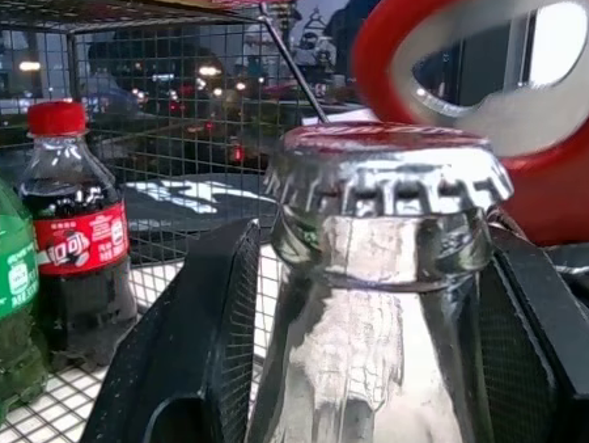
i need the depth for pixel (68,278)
30.2 cm
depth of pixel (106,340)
33.0 cm
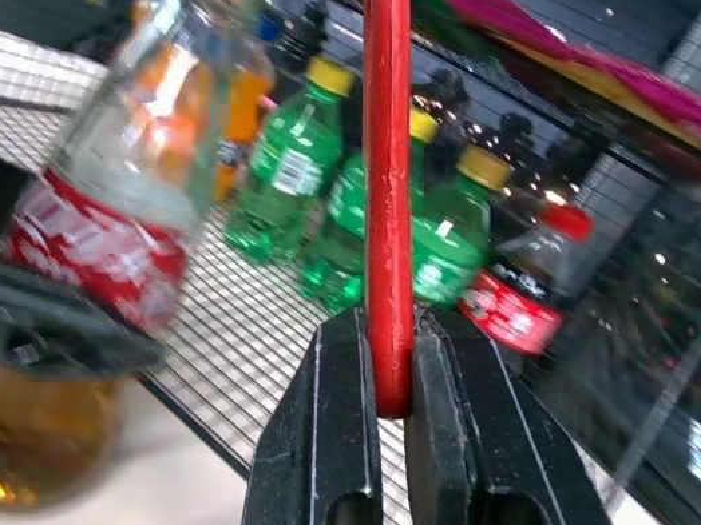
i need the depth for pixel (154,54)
14.7 cm
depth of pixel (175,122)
14.8 cm
